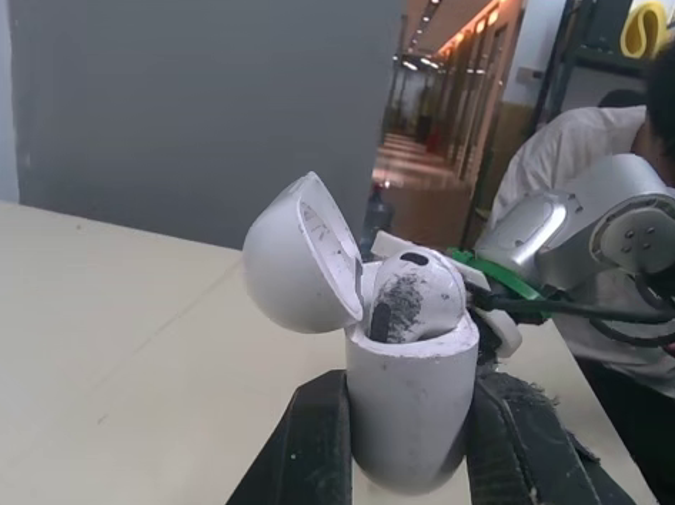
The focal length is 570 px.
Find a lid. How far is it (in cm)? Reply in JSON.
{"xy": [301, 258], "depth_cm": 8.1}
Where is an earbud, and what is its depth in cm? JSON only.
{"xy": [420, 290], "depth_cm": 8.2}
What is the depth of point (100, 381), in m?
0.36
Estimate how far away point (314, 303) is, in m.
0.08
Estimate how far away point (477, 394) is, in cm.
8.3
